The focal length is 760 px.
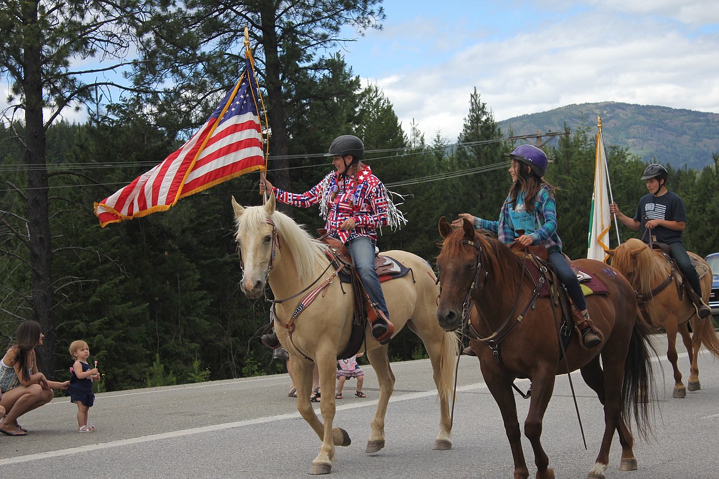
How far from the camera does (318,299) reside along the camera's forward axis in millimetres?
6992

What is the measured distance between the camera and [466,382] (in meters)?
12.7

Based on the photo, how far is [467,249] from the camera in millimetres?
5395

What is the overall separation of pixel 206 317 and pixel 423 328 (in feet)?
84.4

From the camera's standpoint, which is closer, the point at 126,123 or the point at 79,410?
the point at 79,410

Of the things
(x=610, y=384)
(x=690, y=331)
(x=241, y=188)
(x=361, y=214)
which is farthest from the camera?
(x=241, y=188)

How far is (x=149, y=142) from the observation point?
26.8m

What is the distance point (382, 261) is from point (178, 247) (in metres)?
24.1

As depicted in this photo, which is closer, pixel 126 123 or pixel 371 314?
pixel 371 314

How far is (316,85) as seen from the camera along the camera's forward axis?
27297mm

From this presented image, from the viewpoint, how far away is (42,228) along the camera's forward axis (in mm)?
22922

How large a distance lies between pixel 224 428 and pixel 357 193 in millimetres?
3304

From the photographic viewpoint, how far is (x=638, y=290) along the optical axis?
11.1 meters

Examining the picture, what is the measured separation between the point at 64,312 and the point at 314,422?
2272 cm

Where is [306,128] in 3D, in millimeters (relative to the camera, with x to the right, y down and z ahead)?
(-2029, -4282, 29328)

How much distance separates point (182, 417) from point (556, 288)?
5.86 metres

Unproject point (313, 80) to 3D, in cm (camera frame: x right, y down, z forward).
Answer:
(-165, -574, 2736)

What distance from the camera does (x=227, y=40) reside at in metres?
25.9

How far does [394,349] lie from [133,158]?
18342 millimetres

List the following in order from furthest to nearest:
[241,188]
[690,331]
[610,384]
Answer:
[241,188], [690,331], [610,384]

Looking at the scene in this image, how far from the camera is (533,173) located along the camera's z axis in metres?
6.31

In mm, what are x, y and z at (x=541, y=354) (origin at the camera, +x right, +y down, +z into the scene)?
(1343, 852, 5617)
